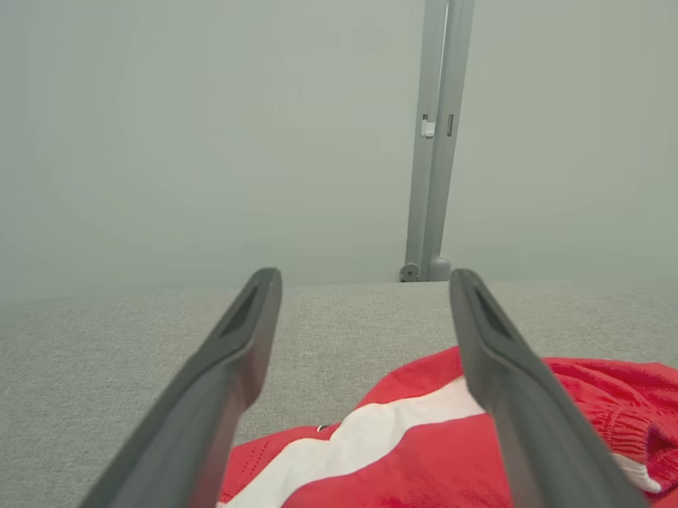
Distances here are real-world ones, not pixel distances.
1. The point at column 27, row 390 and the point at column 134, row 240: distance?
44.0 centimetres
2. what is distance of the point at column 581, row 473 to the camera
5.7 centimetres
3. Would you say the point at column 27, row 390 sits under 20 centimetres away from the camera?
no
